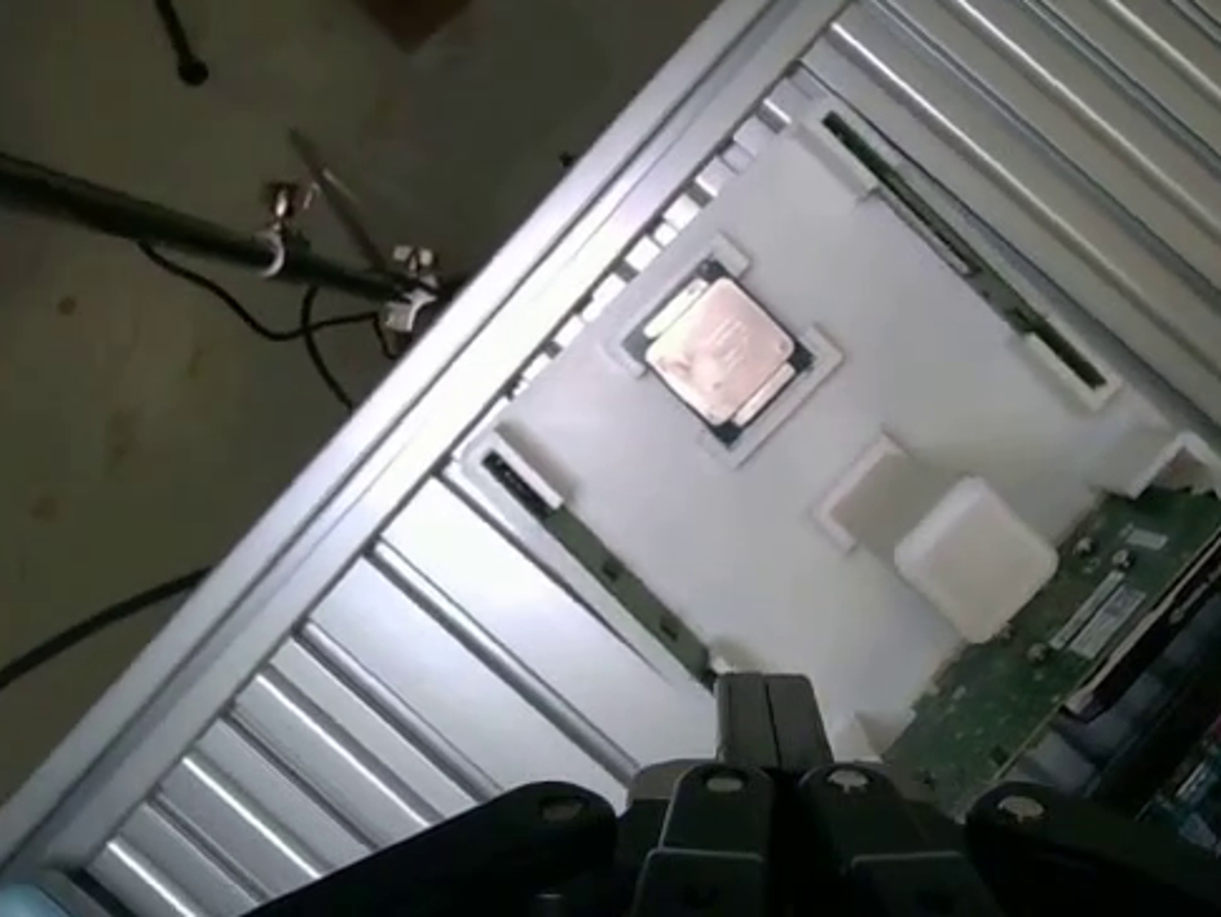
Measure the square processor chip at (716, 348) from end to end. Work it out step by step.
Real size ≈ 5.1 cm
Edge pixels: (668, 300), (770, 402)
Size in pixels = sqrt((770 - 668)^2 + (402 - 300)^2) = 144 px
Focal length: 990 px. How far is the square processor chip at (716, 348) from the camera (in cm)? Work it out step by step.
Depth = focal length * real size / size in pixels = 990 * 5.1 / 144 = 35.1 cm
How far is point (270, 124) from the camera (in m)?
1.239
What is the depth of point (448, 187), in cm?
123.0
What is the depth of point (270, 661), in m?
0.364
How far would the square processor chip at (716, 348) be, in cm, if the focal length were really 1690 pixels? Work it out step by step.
Depth = focal length * real size / size in pixels = 1690 * 5.1 / 144 = 59.9 cm
